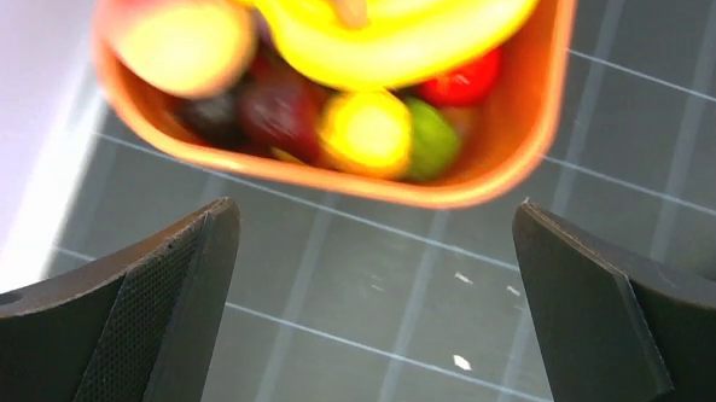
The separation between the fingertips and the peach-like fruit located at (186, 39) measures 17.8 cm.
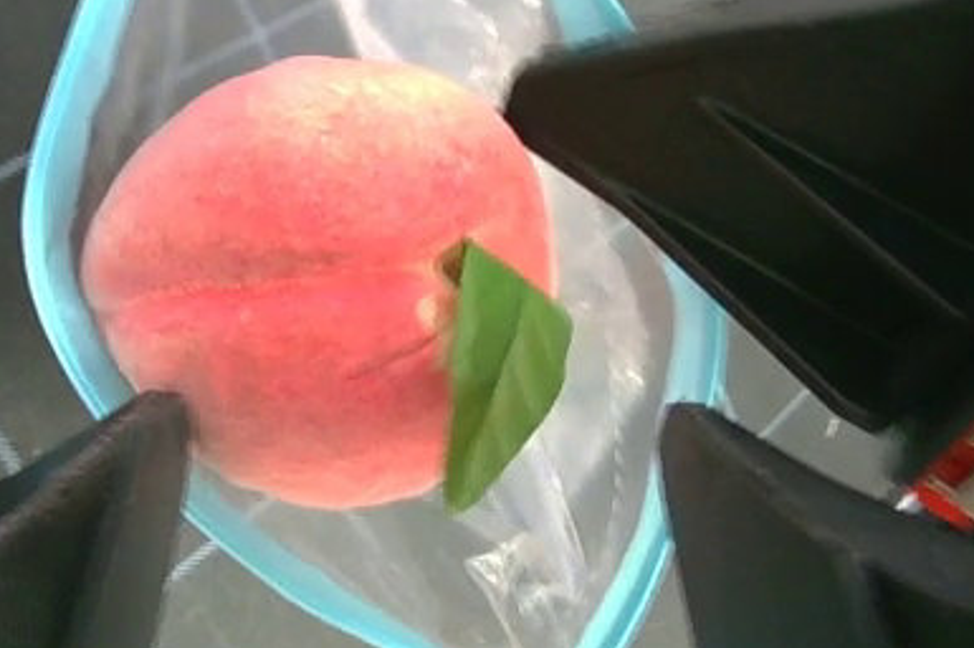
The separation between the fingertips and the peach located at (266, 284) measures 3.1 cm.
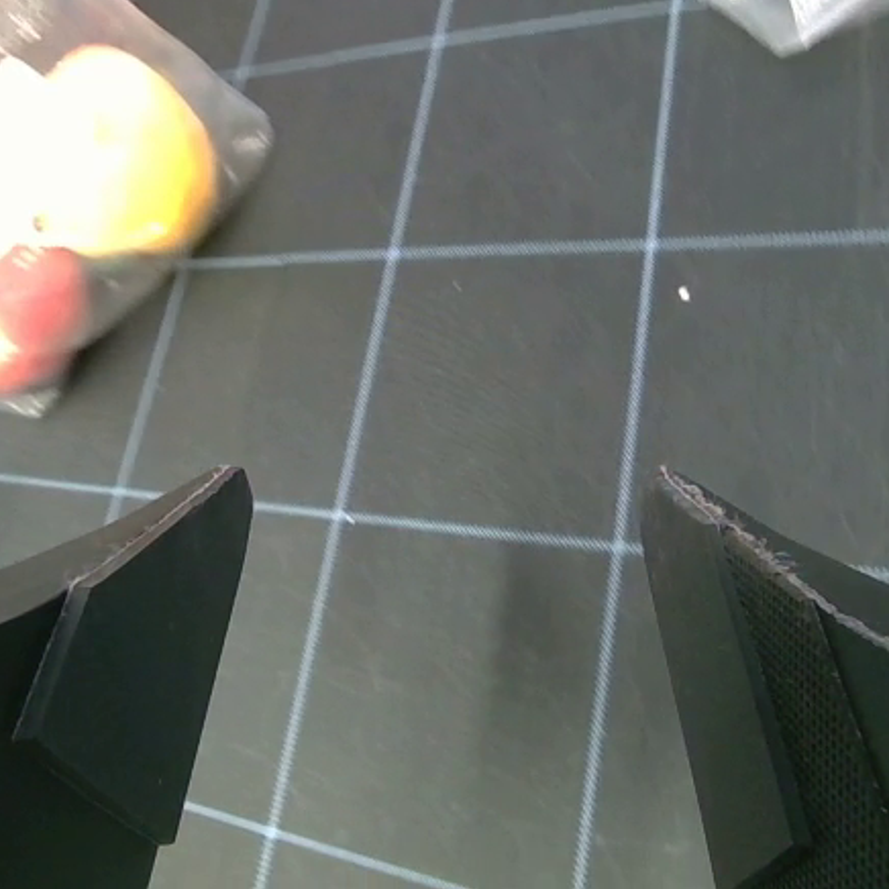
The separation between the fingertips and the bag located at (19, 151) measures 25.2 cm.
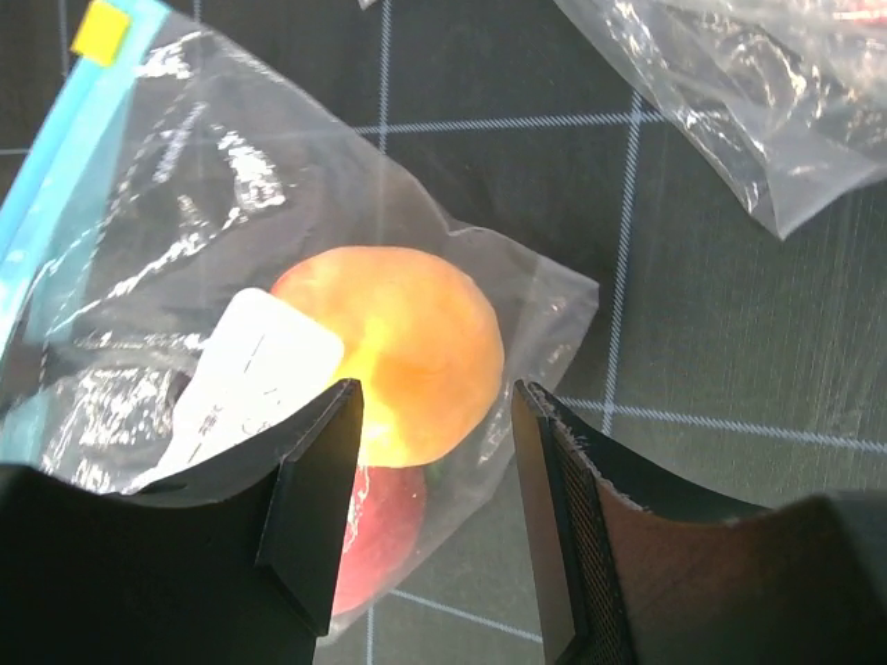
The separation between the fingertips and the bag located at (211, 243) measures 18.9 cm.
